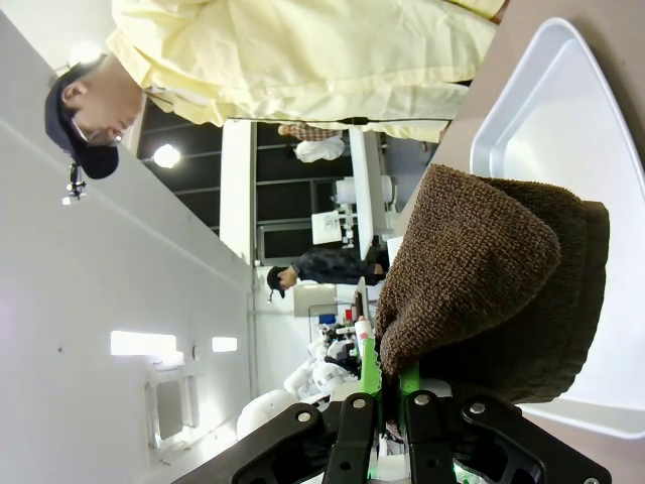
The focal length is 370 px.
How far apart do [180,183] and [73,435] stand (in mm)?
4843

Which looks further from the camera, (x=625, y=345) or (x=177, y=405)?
(x=177, y=405)

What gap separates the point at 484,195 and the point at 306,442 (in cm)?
8.6

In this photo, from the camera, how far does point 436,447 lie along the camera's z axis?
77 millimetres

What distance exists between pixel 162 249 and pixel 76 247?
4.062ft

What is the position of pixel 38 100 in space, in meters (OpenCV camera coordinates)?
(-1.538, -0.844, 1.487)

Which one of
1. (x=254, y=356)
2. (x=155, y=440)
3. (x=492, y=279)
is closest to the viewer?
(x=492, y=279)

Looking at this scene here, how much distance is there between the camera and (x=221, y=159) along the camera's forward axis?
589.3 cm

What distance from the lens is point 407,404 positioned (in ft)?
0.314

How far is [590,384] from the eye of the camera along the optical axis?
0.259m

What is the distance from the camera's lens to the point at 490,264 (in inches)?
3.82

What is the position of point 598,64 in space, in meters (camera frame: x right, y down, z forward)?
(0.233, -0.157, 0.210)

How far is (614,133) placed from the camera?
21.4 centimetres

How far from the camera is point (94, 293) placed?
2047 millimetres

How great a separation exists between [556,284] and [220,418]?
4.364m

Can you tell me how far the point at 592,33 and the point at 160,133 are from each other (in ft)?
21.929

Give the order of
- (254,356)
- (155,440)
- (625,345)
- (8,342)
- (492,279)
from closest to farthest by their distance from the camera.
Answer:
(492,279), (625,345), (8,342), (155,440), (254,356)

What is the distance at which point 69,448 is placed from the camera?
4.890 feet

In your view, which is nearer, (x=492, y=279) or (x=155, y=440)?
(x=492, y=279)

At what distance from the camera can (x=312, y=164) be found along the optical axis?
6.145m

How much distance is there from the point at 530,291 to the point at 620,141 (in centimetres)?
22.8

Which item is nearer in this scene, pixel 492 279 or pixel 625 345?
pixel 492 279

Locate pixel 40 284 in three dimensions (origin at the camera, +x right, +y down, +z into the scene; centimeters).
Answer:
(-145.2, 16.6, 154.7)
